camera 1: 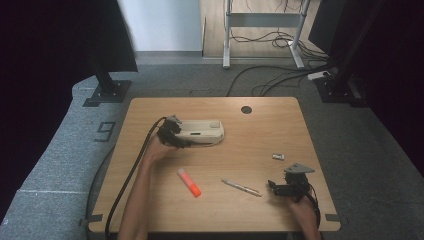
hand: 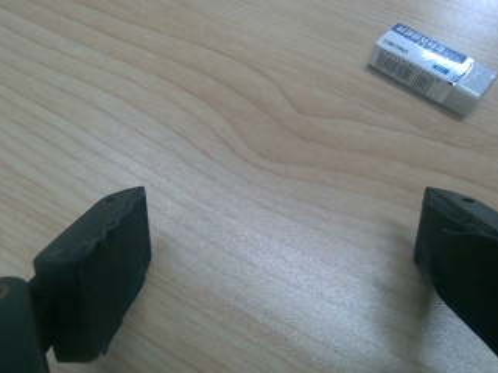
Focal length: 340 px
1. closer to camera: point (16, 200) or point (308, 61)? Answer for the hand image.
point (16, 200)
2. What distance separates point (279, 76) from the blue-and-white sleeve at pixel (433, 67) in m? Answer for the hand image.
0.058 m
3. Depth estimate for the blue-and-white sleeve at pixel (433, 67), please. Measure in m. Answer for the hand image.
0.123 m
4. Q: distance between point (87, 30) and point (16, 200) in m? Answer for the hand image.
0.086 m
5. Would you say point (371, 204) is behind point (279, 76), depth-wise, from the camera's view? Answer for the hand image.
nope
